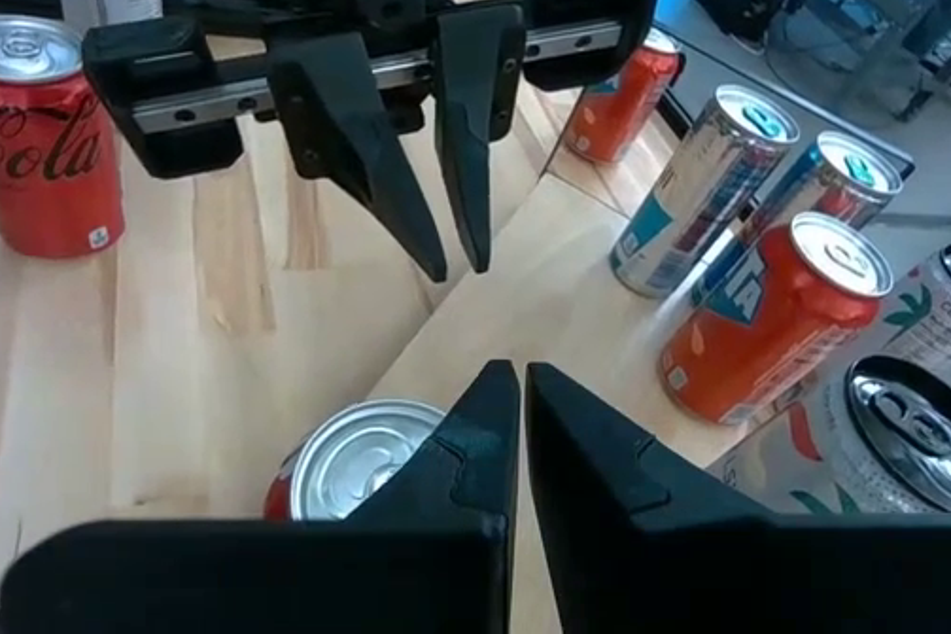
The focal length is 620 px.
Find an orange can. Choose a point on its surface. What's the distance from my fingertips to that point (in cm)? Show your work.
Where the fingertips would meet: pixel (534, 395), depth ≈ 10.9 cm
Orange can: pixel (795, 299), depth ≈ 29.1 cm
Forward = object depth - fingertip depth = 29.1 - 10.9 = 18.2 cm
Right of the fingertips ≈ 14.1 cm
Down from the fingertips ≈ -1.4 cm
Straight-line distance = √(forward² + right² + down²) = √(18.2² + 14.1² + (-1.4)²) = 23.1 cm
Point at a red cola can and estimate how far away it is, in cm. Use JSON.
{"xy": [34, 122], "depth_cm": 28.8}
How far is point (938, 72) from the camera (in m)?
3.084
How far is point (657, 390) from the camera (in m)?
0.370
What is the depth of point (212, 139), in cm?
21.6
